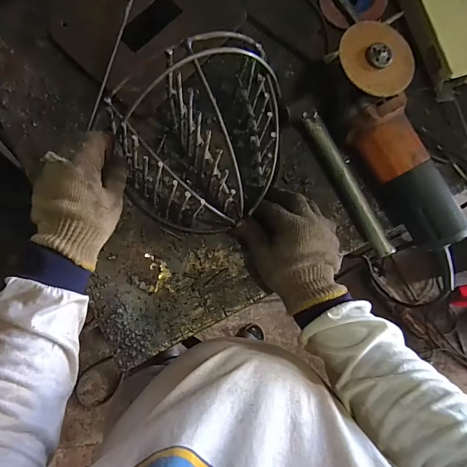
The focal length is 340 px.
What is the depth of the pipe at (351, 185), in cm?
45.3
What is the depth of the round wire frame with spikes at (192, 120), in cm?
39.4
